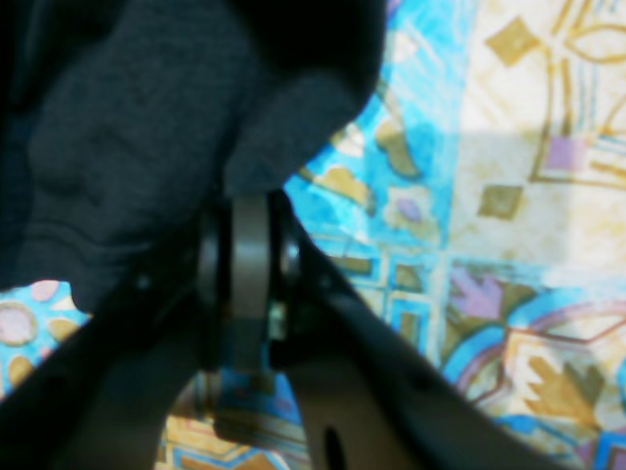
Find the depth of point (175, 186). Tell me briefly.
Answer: The distance from the camera to point (175, 186) is 0.103 m.
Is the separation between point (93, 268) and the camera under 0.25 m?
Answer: Yes.
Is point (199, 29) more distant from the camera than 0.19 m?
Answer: No.
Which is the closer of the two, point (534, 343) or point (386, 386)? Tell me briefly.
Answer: Of point (534, 343) and point (386, 386), nearest the camera position is point (386, 386).
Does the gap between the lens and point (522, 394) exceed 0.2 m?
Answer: No.
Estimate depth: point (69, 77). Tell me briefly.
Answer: The camera is separated from point (69, 77) by 0.105 m.
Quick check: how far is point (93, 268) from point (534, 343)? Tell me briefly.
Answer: Taking depth into account, point (93, 268) and point (534, 343) are 0.113 m apart.
